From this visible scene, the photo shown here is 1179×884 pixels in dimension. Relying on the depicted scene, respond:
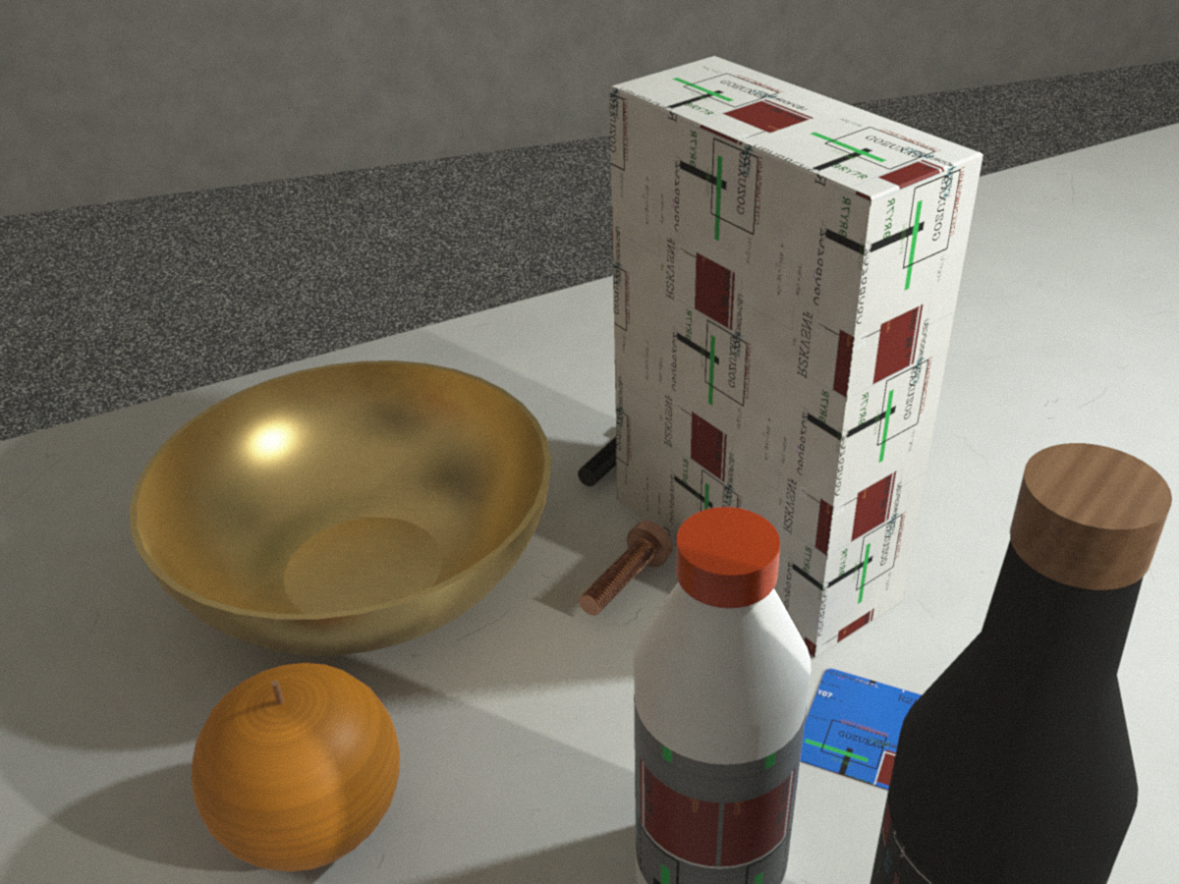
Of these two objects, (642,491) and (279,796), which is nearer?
(279,796)

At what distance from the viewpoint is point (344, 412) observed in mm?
619

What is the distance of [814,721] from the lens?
0.492 meters

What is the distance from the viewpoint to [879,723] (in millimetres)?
490

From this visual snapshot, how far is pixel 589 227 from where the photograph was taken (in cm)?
238.2

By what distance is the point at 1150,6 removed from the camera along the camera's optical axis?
2.962 m

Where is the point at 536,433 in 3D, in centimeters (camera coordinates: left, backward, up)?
(2.5, -55.8, 0.4)

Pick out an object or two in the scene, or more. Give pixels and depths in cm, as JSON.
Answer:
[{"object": "box", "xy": [783, 322], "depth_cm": 45.0}]

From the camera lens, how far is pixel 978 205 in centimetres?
88.7

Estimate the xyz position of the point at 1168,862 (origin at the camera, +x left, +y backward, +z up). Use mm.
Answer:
(-216, -434, -157)

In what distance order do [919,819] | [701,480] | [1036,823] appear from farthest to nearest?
[701,480]
[919,819]
[1036,823]

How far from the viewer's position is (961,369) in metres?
0.706

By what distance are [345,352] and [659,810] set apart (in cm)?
44.0

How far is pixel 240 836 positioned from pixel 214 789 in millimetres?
19

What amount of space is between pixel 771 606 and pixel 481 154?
8.147 ft

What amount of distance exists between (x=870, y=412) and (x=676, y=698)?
0.159 meters

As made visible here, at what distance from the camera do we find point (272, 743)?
16.01 inches

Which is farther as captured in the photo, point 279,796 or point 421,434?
point 421,434
